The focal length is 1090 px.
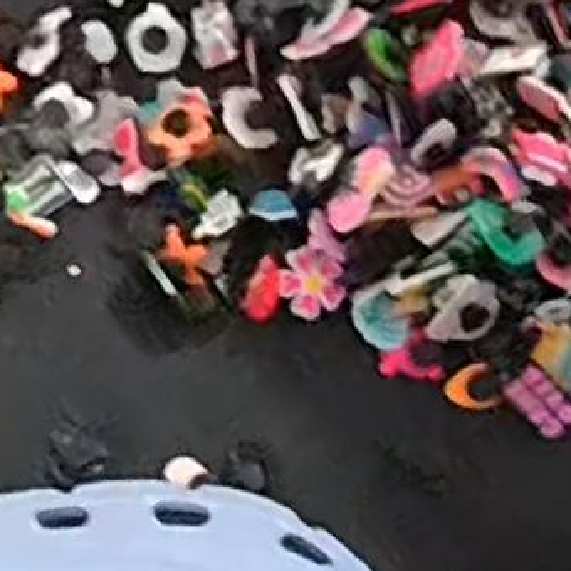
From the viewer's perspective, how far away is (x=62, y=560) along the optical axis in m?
0.315

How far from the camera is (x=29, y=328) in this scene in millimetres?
413

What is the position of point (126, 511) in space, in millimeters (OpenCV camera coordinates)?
(-48, 69, 329)

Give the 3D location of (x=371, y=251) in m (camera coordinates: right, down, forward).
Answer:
(0.032, -0.013, 0.407)

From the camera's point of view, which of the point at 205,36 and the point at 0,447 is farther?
the point at 205,36

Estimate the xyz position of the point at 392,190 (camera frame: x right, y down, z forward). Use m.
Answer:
(0.039, -0.035, 0.400)

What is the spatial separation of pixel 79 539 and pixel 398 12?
254 millimetres

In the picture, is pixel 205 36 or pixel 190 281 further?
pixel 205 36

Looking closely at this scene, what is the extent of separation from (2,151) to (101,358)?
0.090 metres

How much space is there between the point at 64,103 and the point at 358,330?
0.148m

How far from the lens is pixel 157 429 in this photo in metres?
0.396

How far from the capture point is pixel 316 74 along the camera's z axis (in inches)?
17.17

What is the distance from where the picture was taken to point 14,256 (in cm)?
42.0

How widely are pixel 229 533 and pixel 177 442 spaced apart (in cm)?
7.8

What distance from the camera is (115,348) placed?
16.07 inches

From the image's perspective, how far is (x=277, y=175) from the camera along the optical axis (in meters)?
0.418

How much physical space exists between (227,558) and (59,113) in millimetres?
204

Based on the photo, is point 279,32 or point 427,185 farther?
point 279,32

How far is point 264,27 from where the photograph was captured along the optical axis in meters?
0.444

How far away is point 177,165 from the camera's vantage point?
42.3 centimetres

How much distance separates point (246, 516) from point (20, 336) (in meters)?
0.132
